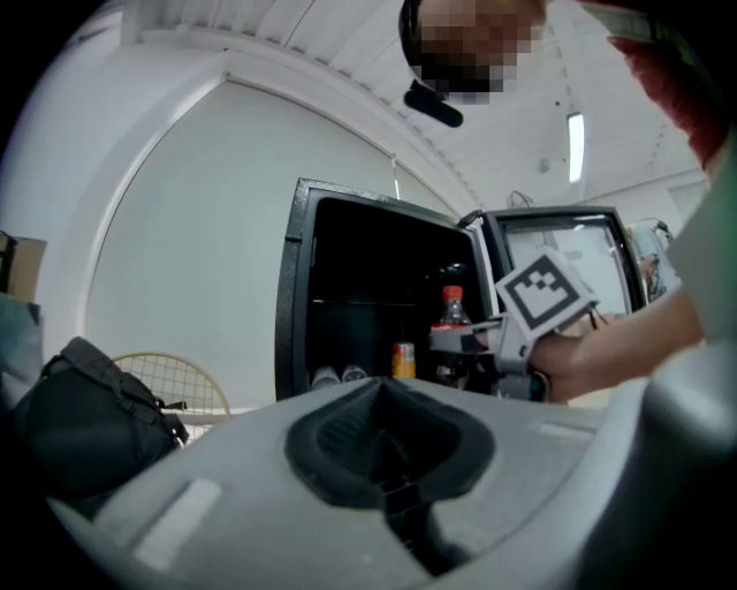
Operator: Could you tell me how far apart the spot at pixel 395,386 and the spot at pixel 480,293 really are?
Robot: 0.304 m
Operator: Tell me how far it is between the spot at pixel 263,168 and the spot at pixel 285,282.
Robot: 0.945 m
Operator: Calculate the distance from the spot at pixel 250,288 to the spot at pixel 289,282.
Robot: 0.592 m
